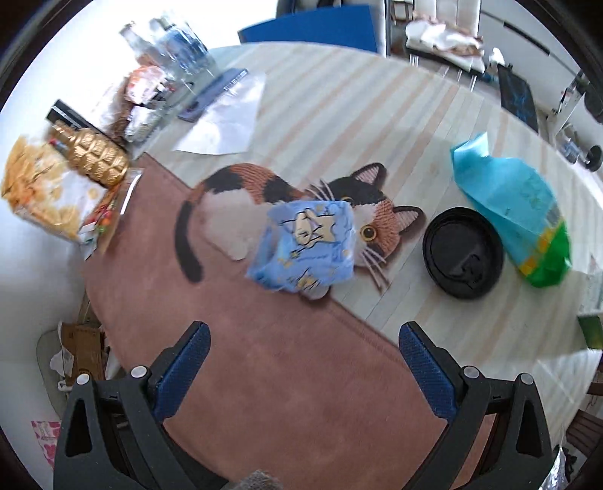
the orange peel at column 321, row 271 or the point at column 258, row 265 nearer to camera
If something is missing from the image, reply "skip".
skip
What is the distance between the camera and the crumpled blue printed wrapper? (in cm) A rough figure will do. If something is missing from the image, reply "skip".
around 19 cm
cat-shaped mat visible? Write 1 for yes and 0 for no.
1
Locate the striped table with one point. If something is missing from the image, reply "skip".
column 339, row 113
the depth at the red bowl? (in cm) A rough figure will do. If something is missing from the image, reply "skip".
skip
